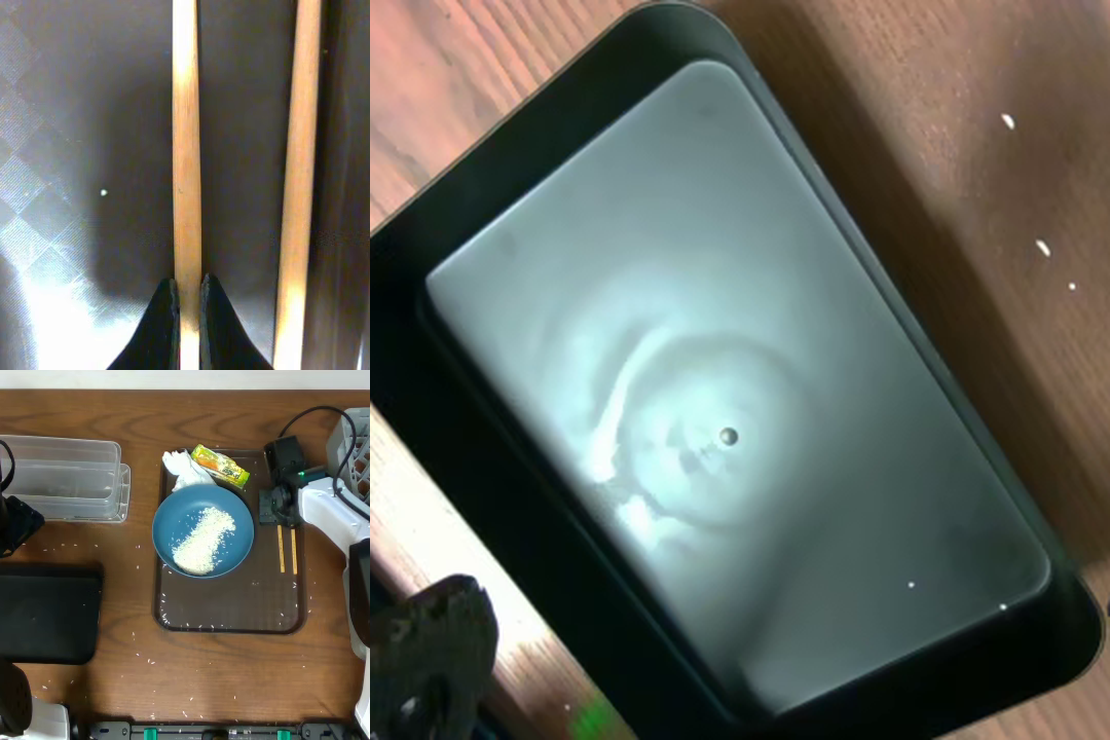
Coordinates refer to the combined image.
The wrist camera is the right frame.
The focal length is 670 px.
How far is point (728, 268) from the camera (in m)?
0.257
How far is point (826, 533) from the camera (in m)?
0.280
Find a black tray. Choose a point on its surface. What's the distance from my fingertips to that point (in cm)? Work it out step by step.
Where the fingertips would meet: pixel (789, 608), depth ≈ 9.5 cm
Black tray: pixel (379, 308), depth ≈ 26.5 cm
Forward = object depth − fingertip depth = 26.5 − 9.5 = 17.0 cm
Right of the fingertips ≈ -16.6 cm
Down from the fingertips ≈ -5.9 cm
Distance = √(forward² + right² + down²) = √(17.0² + (-16.6)² + (-5.9)²) = 24.5 cm
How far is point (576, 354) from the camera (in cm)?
27.5
